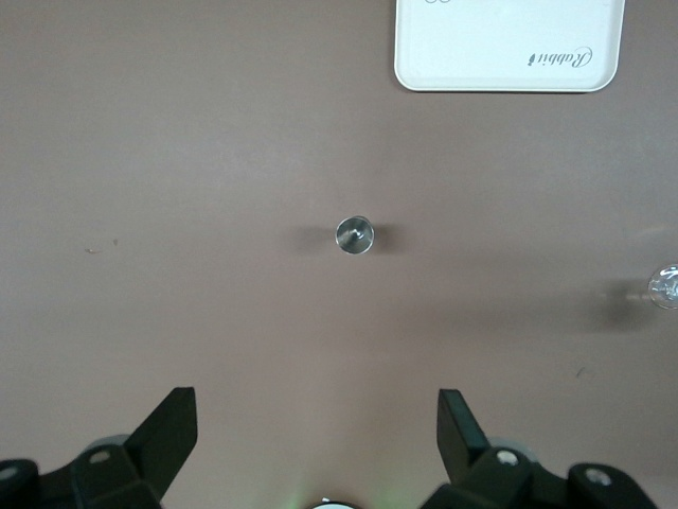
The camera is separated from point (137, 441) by 117 millimeters.
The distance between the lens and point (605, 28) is 565 millimeters.
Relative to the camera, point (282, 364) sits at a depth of 671 millimeters.
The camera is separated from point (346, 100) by 603 millimeters.
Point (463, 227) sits 620 millimeters from the camera.
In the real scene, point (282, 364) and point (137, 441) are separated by 569 millimeters, point to point.
